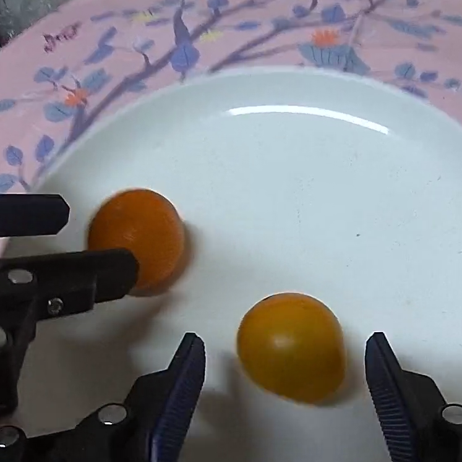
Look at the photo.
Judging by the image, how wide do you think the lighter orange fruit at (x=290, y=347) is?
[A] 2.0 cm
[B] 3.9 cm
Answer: [B] 3.9 cm
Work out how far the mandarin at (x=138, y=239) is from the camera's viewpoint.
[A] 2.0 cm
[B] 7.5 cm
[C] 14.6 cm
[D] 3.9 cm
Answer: [C] 14.6 cm
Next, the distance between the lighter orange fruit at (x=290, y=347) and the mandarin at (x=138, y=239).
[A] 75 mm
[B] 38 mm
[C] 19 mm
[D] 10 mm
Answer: [A] 75 mm
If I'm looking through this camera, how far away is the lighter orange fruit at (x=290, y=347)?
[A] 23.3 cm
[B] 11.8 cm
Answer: [B] 11.8 cm
